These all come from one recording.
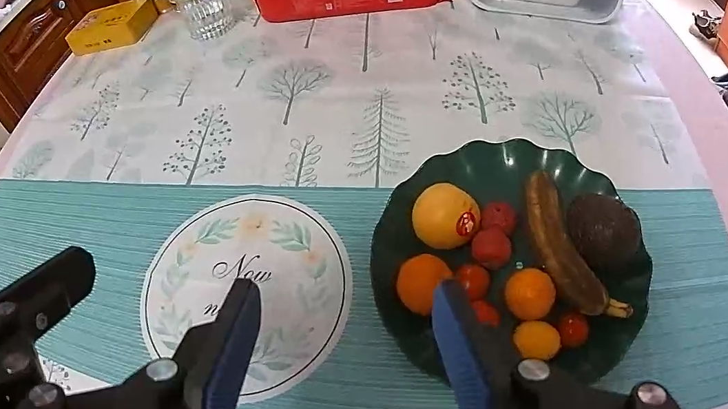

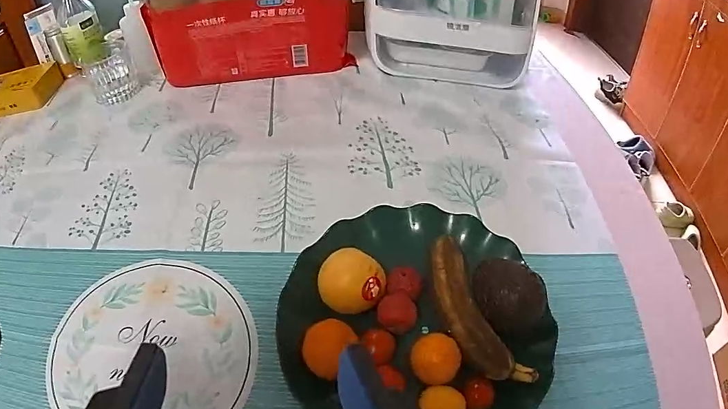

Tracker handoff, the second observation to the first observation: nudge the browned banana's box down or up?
Up.

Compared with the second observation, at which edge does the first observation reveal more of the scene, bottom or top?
Bottom.

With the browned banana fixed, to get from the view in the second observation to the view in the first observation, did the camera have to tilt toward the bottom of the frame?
Yes.

